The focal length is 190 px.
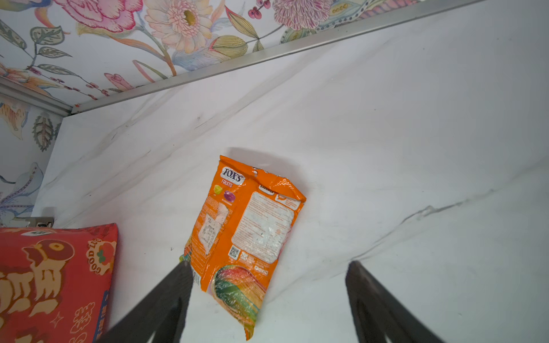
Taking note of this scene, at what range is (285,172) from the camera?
0.25 meters

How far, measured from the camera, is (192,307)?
0.26 metres

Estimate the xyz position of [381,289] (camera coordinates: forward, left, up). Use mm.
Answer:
(73, -43, -44)

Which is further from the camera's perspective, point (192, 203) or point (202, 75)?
point (202, 75)

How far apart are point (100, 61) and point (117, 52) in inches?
2.29

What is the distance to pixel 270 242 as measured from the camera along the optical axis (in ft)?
0.71

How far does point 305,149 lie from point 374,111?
3.61 inches

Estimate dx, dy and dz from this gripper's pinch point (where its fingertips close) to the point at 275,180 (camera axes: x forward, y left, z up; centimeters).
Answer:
(13.6, -0.8, 3.3)

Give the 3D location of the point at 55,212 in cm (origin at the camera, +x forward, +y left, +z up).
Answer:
(43.9, 48.8, -10.4)

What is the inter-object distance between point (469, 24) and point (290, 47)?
219 mm

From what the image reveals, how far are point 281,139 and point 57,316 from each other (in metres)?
0.34

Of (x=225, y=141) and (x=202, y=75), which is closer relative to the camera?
(x=225, y=141)

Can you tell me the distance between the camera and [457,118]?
0.655ft

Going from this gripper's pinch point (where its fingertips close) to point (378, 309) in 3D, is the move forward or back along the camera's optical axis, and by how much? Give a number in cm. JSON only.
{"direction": "back", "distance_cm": 2.2}

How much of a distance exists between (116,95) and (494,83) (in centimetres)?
68.6

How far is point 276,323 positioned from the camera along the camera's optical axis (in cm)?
21.5

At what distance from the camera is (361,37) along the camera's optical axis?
26.2cm

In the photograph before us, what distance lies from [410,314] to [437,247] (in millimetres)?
164

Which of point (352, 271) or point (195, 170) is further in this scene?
point (195, 170)

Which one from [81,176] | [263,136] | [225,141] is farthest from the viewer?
[81,176]

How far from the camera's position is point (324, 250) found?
215 mm

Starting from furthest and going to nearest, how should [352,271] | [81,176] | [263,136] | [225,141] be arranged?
[81,176] > [225,141] > [263,136] > [352,271]

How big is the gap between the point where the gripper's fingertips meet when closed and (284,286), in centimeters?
15.1

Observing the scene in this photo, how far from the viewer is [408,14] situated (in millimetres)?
259

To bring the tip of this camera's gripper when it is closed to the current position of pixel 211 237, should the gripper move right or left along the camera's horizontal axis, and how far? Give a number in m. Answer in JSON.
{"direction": "left", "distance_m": 0.071}

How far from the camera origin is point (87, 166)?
0.43 meters

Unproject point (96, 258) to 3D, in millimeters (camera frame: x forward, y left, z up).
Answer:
(285, 255, -130)
